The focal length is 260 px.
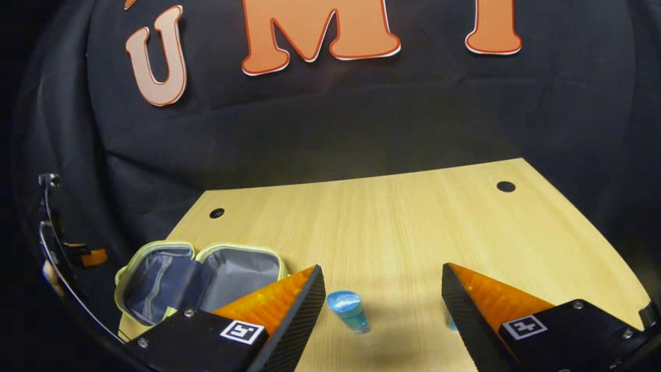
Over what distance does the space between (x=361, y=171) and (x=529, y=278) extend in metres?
0.543

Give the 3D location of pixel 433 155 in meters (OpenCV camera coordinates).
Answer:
(0.285, -0.094, 0.649)

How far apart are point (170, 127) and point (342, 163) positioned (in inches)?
23.53

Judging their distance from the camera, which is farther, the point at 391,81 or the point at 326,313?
the point at 391,81

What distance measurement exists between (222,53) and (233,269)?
580 mm

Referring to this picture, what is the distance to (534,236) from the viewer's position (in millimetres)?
380

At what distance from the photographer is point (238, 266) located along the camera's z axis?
0.482 m

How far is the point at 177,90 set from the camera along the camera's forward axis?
23.40 inches

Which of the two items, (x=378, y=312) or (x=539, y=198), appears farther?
(x=539, y=198)

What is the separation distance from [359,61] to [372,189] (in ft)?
1.259

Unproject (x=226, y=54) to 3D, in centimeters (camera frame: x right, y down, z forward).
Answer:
(-28.7, -36.3, 52.0)

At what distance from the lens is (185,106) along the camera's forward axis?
635 millimetres

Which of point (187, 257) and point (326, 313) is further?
point (187, 257)

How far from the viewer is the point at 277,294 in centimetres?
12.6

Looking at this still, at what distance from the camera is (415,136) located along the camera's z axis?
0.616m

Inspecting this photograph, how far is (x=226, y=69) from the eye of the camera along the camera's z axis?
1.798ft

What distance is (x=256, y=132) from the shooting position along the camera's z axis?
2.215ft
